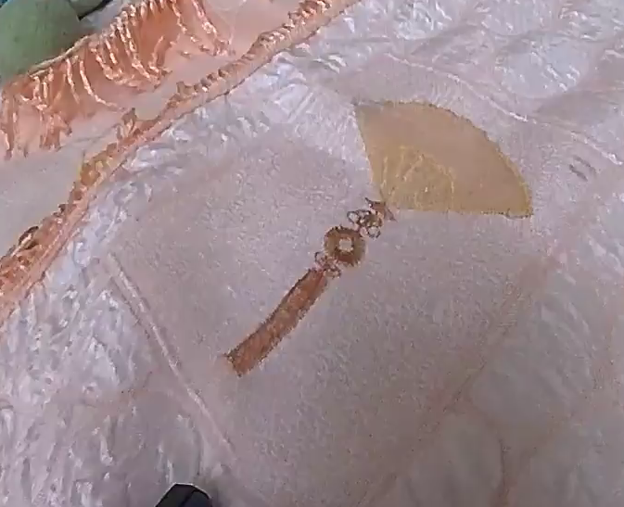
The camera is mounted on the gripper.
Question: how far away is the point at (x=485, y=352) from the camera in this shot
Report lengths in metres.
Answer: 0.117

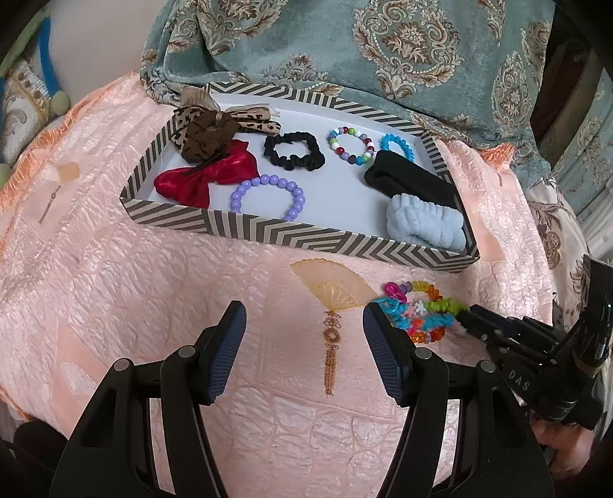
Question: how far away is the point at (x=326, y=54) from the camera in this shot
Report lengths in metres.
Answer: 0.292

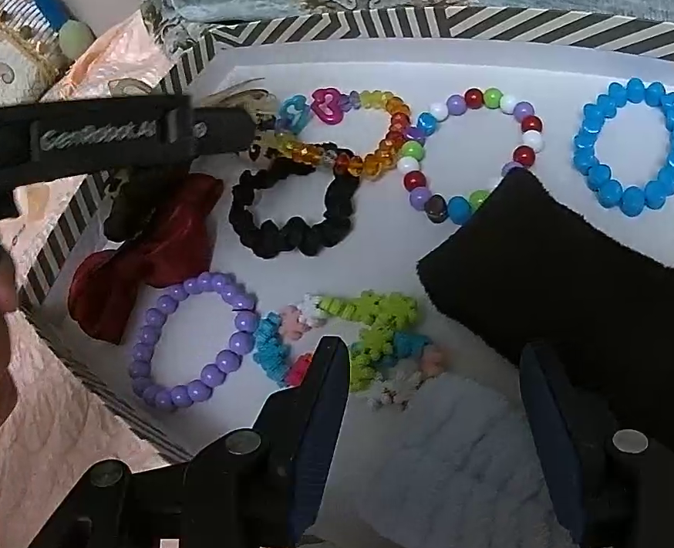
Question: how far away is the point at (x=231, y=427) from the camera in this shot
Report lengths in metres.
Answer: 0.180

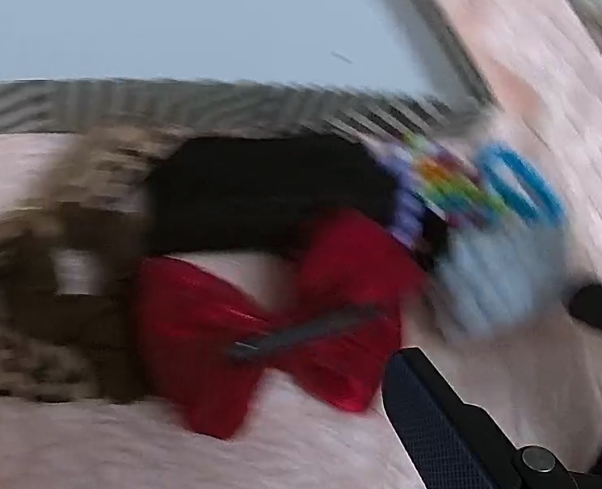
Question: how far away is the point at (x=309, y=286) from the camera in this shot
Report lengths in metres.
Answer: 0.182

